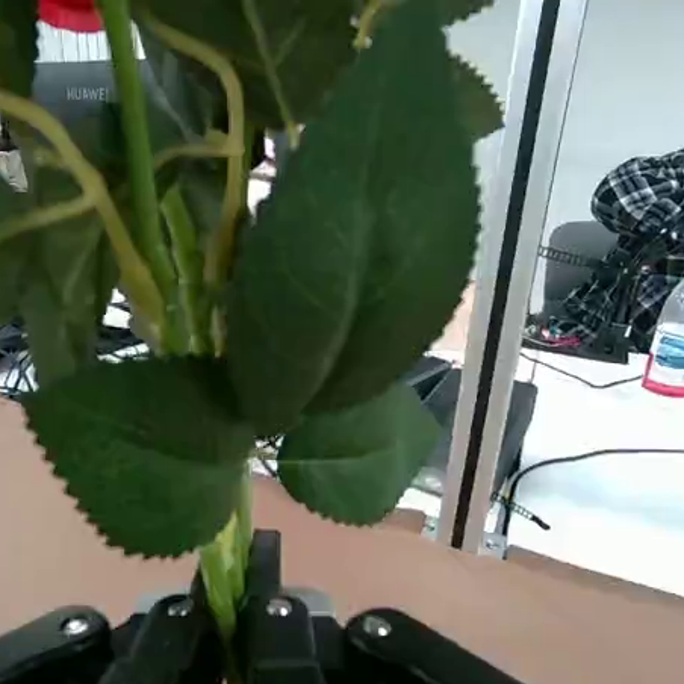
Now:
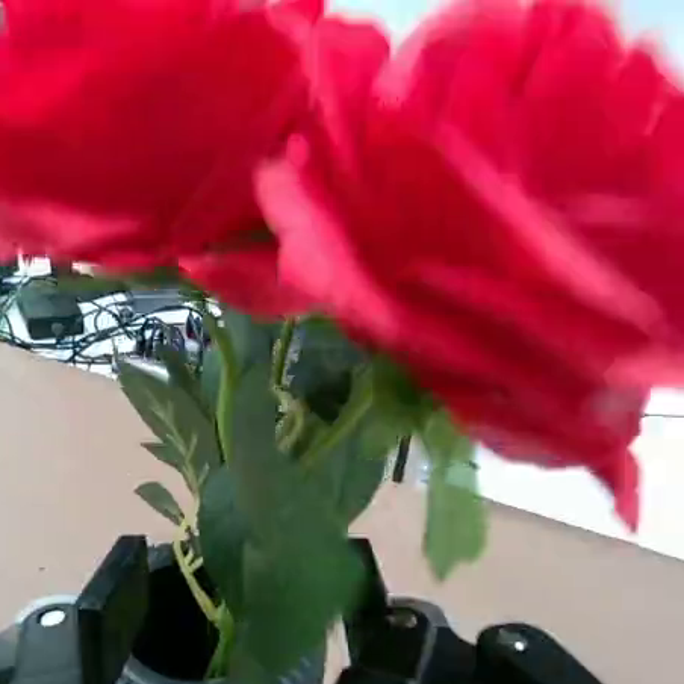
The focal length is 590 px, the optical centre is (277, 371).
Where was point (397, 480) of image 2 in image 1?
[454, 546]
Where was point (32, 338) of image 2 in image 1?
hidden
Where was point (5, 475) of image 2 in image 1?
[25, 556]
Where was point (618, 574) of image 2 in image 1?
out of view
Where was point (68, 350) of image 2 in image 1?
hidden
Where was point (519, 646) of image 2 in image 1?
on the gripper
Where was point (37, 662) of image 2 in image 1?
on the gripper
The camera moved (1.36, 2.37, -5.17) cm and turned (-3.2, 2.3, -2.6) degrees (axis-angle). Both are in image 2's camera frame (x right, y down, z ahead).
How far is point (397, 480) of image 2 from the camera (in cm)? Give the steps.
Same point in image 1: (454, 546)
Lens distortion: small
Without the rotation = (454, 546) rotated by (3.2, -2.3, 2.6) degrees = (419, 516)
Parallax in y = 516 - 480 = 36 px
Pixels from centre = 516 - 371 = 145 px
Depth = (focal length · move down - pixels from centre · move ahead) / parallax = (590 · 2.37 - 145 · (-5.17)) / 36 = (1398.3 - (-749.65)) / 36 = 2147.95 / 36 = 59.7 cm
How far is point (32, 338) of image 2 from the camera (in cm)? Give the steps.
Same point in image 1: hidden, so can't triangulate
Depth by eye ≈ 88.9 cm
